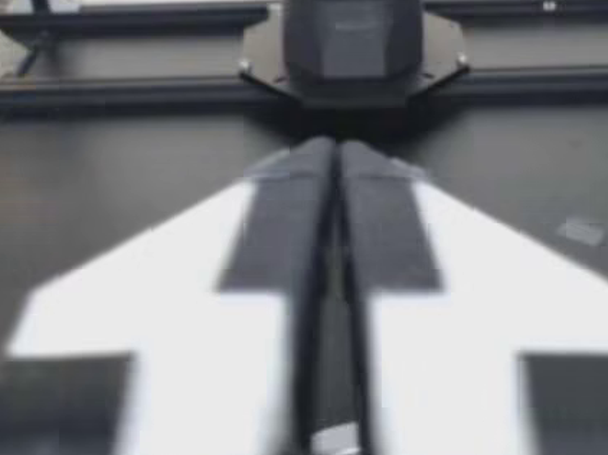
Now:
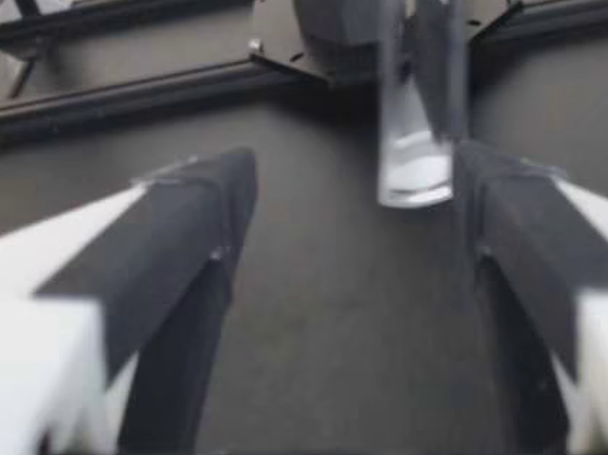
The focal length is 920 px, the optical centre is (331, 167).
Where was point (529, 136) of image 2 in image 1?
[461, 169]
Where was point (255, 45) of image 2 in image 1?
[245, 65]
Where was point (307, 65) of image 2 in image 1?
[287, 87]
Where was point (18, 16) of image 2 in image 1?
[29, 10]
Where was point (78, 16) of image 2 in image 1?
[85, 18]
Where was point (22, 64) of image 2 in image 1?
[27, 50]
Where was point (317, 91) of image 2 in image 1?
[290, 111]
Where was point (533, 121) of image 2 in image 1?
[466, 159]
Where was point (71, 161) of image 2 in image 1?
[71, 136]
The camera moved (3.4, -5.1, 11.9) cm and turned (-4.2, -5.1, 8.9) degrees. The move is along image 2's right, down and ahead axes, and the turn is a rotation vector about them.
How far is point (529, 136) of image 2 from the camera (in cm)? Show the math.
Match in image 1: (461, 169)
Lens distortion: small
Corrected for the turn = (461, 169) rotated by (4.2, 5.1, -8.9) degrees = (540, 74)
Parallax in y = 74 − 136 = -62 px
Pixels from centre = 74 − 167 = -93 px
Depth = (focal length × move down − pixels from centre × move ahead) ÷ parallax = (920 × (-5.1) − (-93) × 11.9) ÷ (-62) = (-4692 − (-1106.7)) ÷ (-62) = -3585.3 ÷ (-62) = 57.8 cm
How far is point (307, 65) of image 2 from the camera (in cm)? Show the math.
Match in image 1: (287, 87)
Lens distortion: small
Corrected for the turn = (287, 87) rotated by (4.2, 5.1, -8.9) degrees = (351, 20)
Parallax in y = 20 − 65 = -45 px
Pixels from centre = 20 − 167 = -147 px
Depth = (focal length × move down − pixels from centre × move ahead) ÷ parallax = (920 × (-5.1) − (-147) × 11.9) ÷ (-45) = (-4692 − (-1749.3)) ÷ (-45) = -2942.7 ÷ (-45) = 65.4 cm
